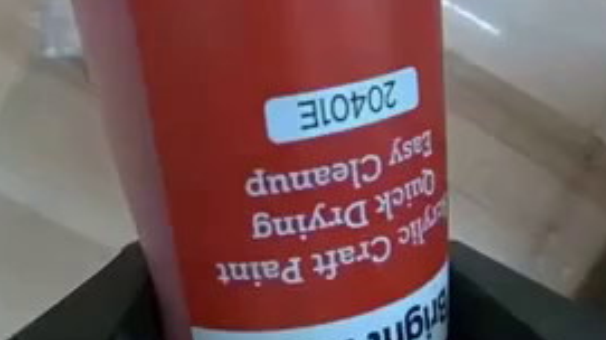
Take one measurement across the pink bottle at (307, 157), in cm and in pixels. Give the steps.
Real size: about 3.7 cm
Opposite edges: (120, 171), (444, 148)
Apparent size = sqrt((444 - 120)^2 + (171 - 148)^2) = 325 px
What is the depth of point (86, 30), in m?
0.083
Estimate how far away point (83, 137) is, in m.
0.182
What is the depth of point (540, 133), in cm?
18.7
